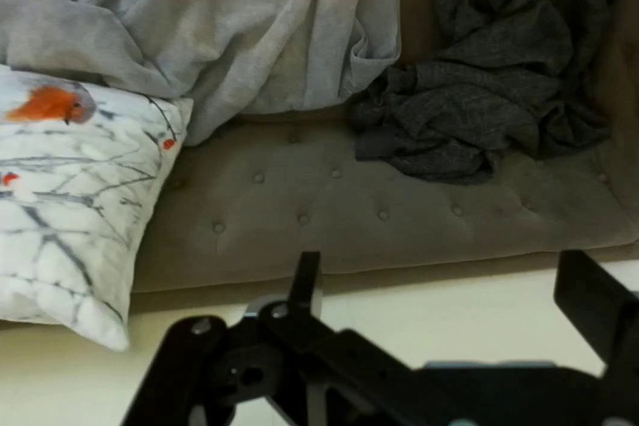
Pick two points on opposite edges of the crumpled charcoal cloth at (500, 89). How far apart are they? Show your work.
True size: about 51.0 cm
Edge pixels: (365, 89), (585, 89)
Size in the image = 585 - 365 = 220 px
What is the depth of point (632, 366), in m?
0.087
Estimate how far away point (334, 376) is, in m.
0.086
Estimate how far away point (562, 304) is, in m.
0.158
